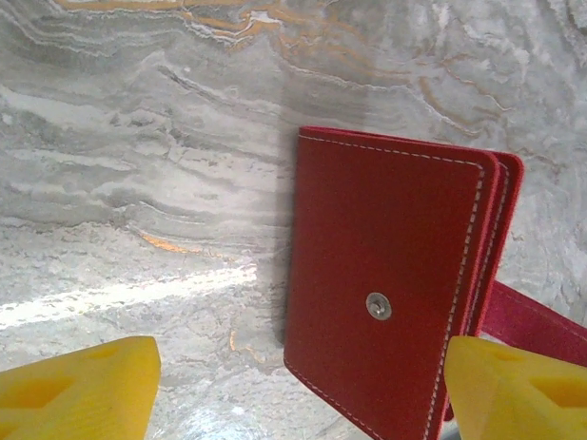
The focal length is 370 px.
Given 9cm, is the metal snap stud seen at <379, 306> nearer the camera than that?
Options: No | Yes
No
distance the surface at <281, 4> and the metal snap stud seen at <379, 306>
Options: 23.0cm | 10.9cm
10.9cm
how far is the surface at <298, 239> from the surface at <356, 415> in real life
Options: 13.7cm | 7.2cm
7.2cm
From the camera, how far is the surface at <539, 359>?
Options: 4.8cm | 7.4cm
7.4cm
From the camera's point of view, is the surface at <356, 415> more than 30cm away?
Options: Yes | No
No
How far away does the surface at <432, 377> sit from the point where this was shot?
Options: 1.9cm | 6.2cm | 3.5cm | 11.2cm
11.2cm
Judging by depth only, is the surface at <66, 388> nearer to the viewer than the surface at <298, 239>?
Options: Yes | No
Yes
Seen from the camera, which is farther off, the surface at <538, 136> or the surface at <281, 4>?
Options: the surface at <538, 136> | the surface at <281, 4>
the surface at <538, 136>
